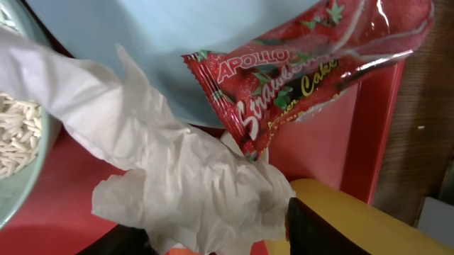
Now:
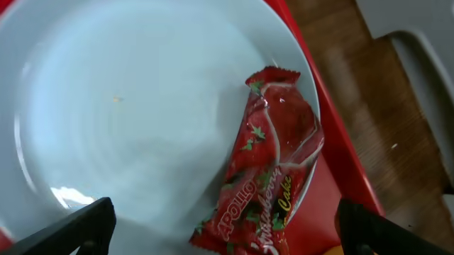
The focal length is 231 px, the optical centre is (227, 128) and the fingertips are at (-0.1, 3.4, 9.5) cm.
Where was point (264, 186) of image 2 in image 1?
[296, 62]
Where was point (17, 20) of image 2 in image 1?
out of view
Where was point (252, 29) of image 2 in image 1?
out of view
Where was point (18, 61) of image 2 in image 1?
out of view
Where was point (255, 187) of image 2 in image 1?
[287, 58]
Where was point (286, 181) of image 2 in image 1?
[329, 65]
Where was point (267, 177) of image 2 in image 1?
[307, 57]
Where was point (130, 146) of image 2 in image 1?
out of view
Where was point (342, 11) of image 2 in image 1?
out of view
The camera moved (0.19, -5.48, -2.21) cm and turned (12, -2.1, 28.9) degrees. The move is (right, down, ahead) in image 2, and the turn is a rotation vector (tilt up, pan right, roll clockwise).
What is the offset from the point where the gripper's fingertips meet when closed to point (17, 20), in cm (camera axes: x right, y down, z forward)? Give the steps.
Same point in image 1: out of view, so can't triangulate
Estimated depth ~ 11.4 cm
Right of the camera ~ -10.5 cm
Down from the camera ~ -5.4 cm
Offset = (right, down, depth) - fingertips = (-10.5, -5.4, 11.4) - (-0.1, 3.4, 9.5) = (-10.4, -8.8, 1.9) cm
Between the fingers? no
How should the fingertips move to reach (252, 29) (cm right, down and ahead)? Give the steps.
Same point in image 1: out of view, so can't triangulate
Estimated depth ~ 15.6 cm
Right of the camera = (x - centre x) * depth / focal length = (252 - 227) * 15.6 / 231 = 1.7 cm
Down from the camera = (y - centre y) * depth / focal length = (29 - 128) * 15.6 / 231 = -6.7 cm
Offset = (right, down, depth) - fingertips = (1.7, -6.7, 15.6) - (-0.1, 3.4, 9.5) = (1.8, -10.1, 6.1) cm
Between the fingers? no
